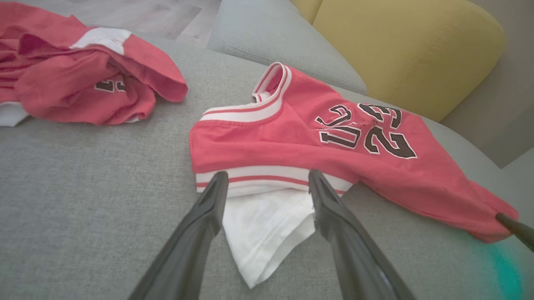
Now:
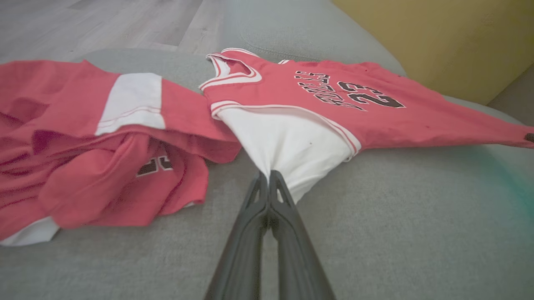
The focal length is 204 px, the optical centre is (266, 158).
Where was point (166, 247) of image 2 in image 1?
[109, 144]
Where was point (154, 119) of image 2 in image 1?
[115, 46]
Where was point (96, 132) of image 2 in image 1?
[70, 46]
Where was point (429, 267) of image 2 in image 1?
hidden
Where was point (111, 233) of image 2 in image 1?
[66, 129]
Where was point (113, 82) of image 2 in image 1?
[91, 29]
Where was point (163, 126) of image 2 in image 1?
[122, 52]
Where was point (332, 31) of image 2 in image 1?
[304, 45]
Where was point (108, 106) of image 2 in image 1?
[83, 37]
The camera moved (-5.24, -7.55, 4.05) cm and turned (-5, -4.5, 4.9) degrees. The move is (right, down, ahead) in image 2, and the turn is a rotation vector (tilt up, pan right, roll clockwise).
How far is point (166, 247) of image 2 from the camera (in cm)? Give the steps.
In image 1: (109, 144)
Lens distortion: small
With the camera's turn undone = (109, 144) rotated by (5, 4.5, -4.9) degrees = (131, 139)
Disparity in y = 139 - 247 = -108 px
Pixels from centre = 139 - 158 = -19 px
Depth = (focal length × move down - pixels from centre × move ahead) / disparity = (204 × (-7.55) - (-19) × 4.05) / (-108) = (-1540.2 - (-76.95)) / (-108) = -1463.25 / (-108) = 13.5 cm
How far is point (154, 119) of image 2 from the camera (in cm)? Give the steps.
In image 1: (115, 46)
Lens distortion: too large to triangulate
Estimated depth ≈ 13.0 cm
